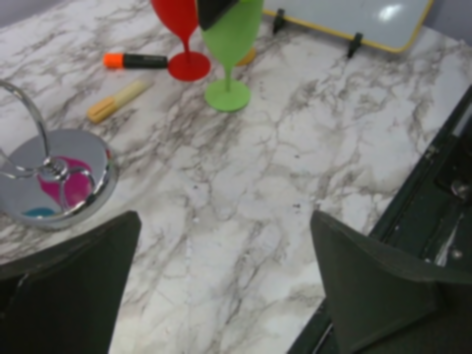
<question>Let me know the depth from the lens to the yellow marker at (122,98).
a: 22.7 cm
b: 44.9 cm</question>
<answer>b</answer>
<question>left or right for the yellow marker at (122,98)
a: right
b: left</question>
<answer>b</answer>
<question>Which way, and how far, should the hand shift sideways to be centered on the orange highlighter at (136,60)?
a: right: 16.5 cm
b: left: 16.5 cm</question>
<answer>b</answer>
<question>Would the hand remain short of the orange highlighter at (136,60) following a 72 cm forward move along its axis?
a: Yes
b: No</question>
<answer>b</answer>
